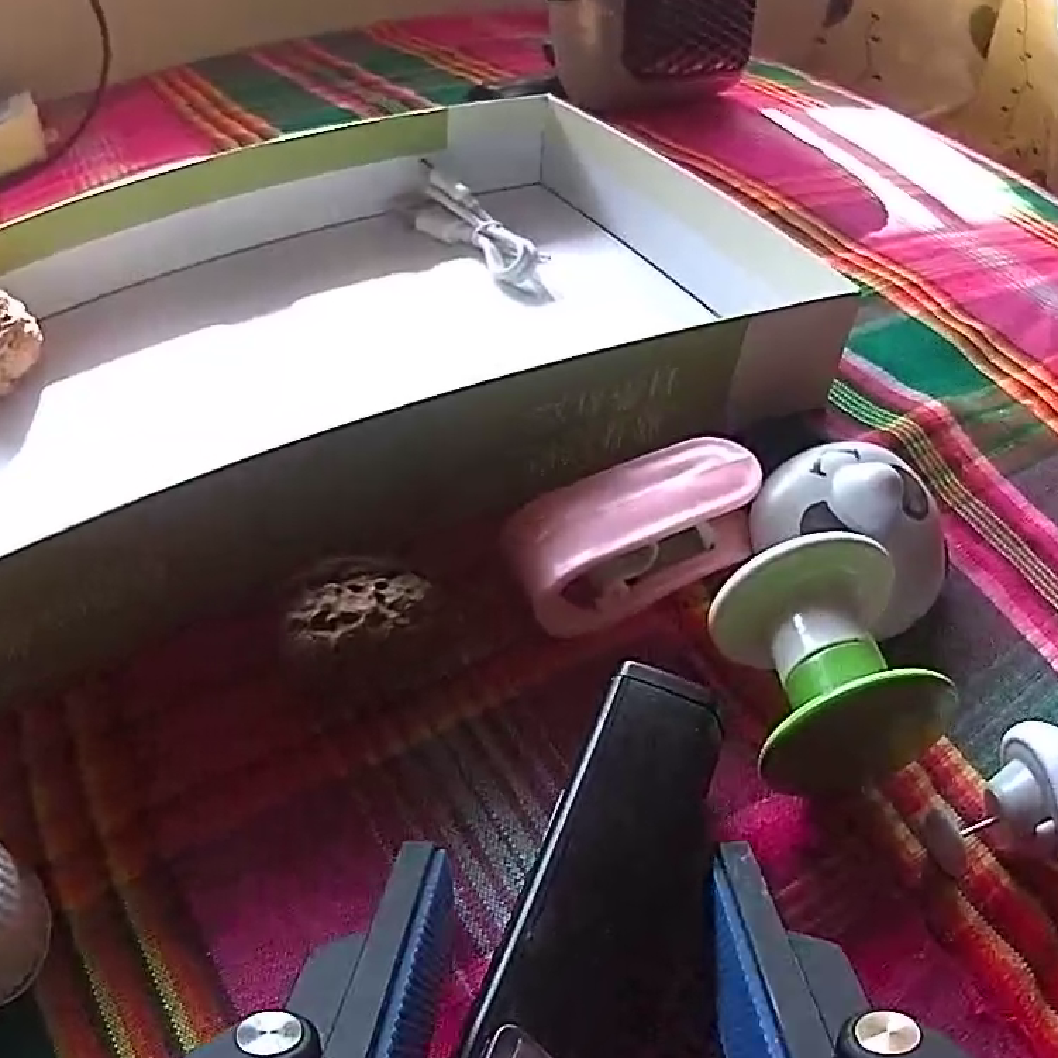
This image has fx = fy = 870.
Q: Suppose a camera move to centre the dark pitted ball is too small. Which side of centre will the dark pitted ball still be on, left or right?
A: Left.
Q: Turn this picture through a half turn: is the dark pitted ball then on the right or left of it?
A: Right.
